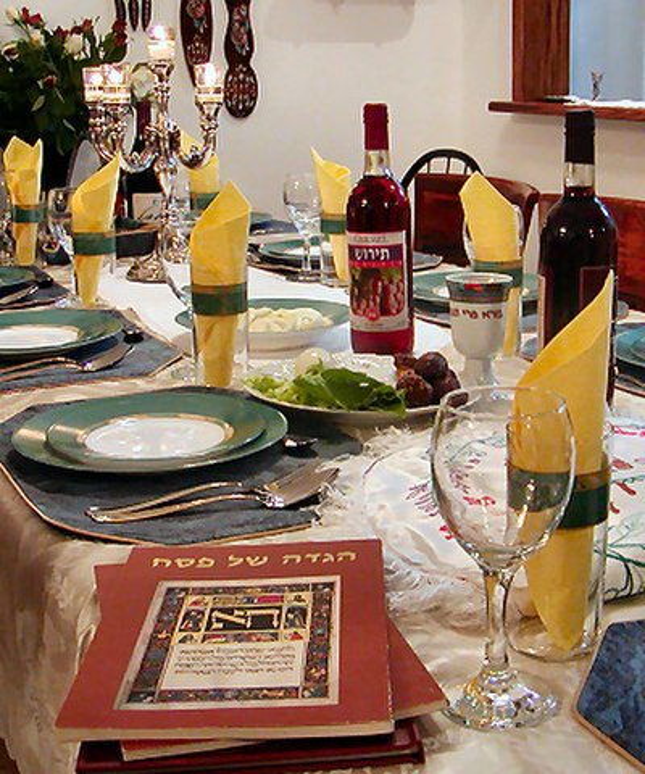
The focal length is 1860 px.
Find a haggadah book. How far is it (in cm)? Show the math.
Position in the image: (237, 647)
Endpoints: (79, 669), (386, 621)
Span in the image = √((386 − 79)² + (669 − 621)²) = 311 px
Real span ≈ 18.9 cm
Depth = focal length × real span / span in the image = 1860 × 18.9 / 311 = 113.0 cm
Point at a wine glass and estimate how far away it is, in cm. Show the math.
Position in the image: (502, 523)
Endpoints: (499, 729), (502, 387)
Span in the image = √((502 − 499)² + (729 − 387)²) = 342 px
Real span ≈ 20.3 cm
Depth = focal length × real span / span in the image = 1860 × 20.3 / 342 = 110.4 cm
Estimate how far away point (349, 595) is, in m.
1.196
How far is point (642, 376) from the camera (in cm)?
181.2
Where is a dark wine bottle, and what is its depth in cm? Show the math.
Position in the image: (574, 236)
Endpoints: (584, 110), (610, 400)
Span in the image = √((610 − 584)² + (400 − 110)²) = 291 px
Real span ≈ 25.3 cm
Depth = focal length × real span / span in the image = 1860 × 25.3 / 291 = 161.7 cm
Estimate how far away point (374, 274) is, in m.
1.900
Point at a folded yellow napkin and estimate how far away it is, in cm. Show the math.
Position in the image: (587, 416)
Endpoints: (558, 645), (610, 274)
Span in the image = √((610 − 558)² + (645 − 274)²) = 375 px
Real span ≈ 23.7 cm
Depth = focal length × real span / span in the image = 1860 × 23.7 / 375 = 117.6 cm
